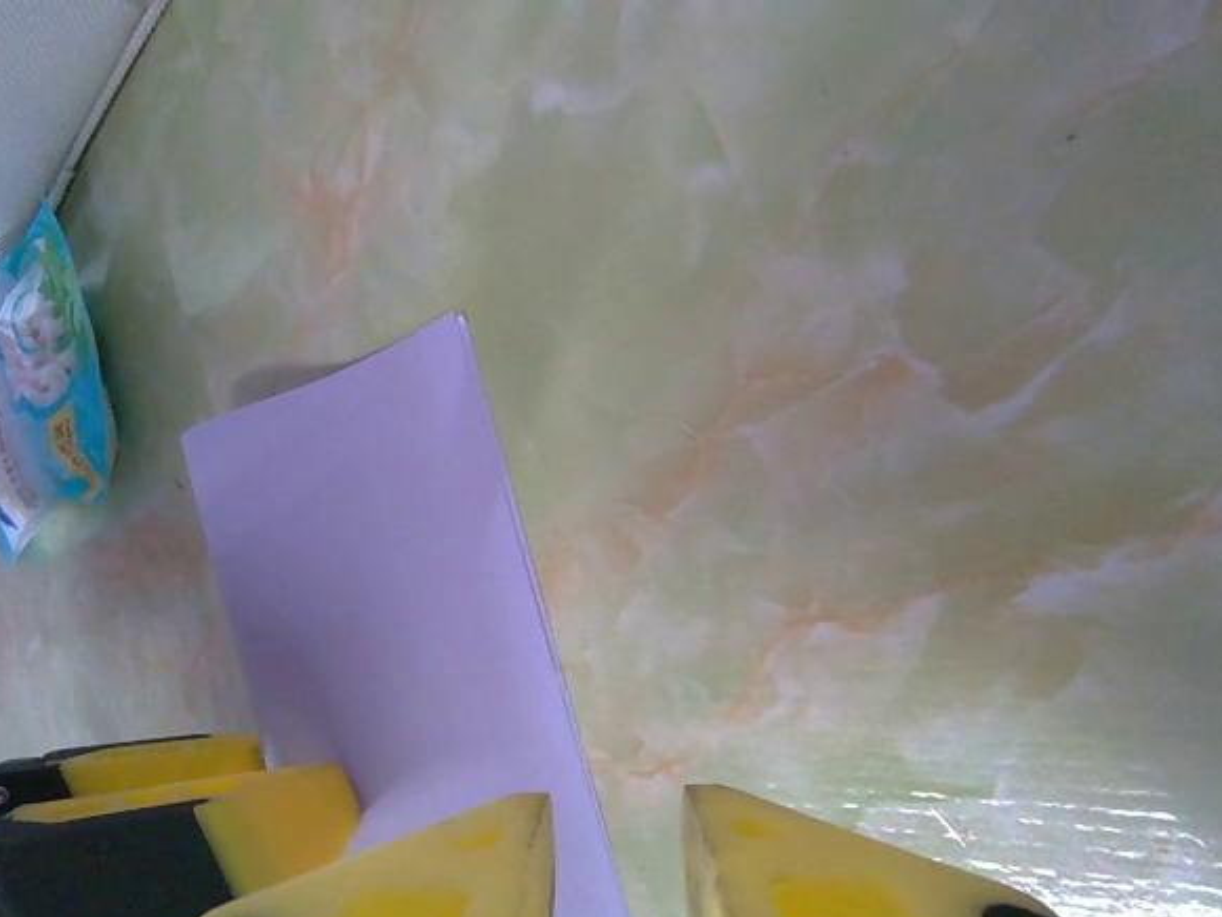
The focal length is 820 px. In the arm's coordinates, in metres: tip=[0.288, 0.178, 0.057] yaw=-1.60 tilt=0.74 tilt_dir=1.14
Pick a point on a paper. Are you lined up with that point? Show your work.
Paper: pixel (369, 547)
Spot straight below the gripper: (802, 700)
Gap right in the image ~ -0.104 m
Gap up in the image ~ 0.013 m
Image right, in the arm's axes = (cos(yaw), sin(yaw)) = (cos(-1.60), sin(-1.60)) = (-0.029, -1.000)
Image up, in the arm's axes = (-sin(yaw), cos(yaw)) = (1.000, -0.029)
Move = gap right * image right + gap up * image up = -0.104 * (-0.029, -1.000) + 0.013 * (1.000, -0.029) = (0.016, 0.104) m
Goal = tip + move = (0.288, 0.178) + (0.016, 0.104) = (0.304, 0.282) m
Length of the move = sqrt(0.016**2 + 0.104**2) = 0.105 m
Lined up (within 0.02 m)? 0.105 >= 0.02, so no
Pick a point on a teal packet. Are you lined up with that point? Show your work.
Teal packet: pixel (32, 369)
Spot straight below the gripper: (802, 700)
Gap right in the image ~ -0.248 m
Gap up in the image ~ 0.057 m
Image right, in the arm's axes = (cos(yaw), sin(yaw)) = (cos(-1.60), sin(-1.60)) = (-0.029, -1.000)
Image up, in the arm's axes = (-sin(yaw), cos(yaw)) = (1.000, -0.029)
Move = gap right * image right + gap up * image up = -0.248 * (-0.029, -1.000) + 0.057 * (1.000, -0.029) = (0.064, 0.246) m
Goal = tip + move = (0.288, 0.178) + (0.064, 0.246) = (0.352, 0.424) m
Length of the move = sqrt(0.064**2 + 0.246**2) = 0.254 m
Lined up (within 0.02 m)? 0.254 >= 0.02, so no
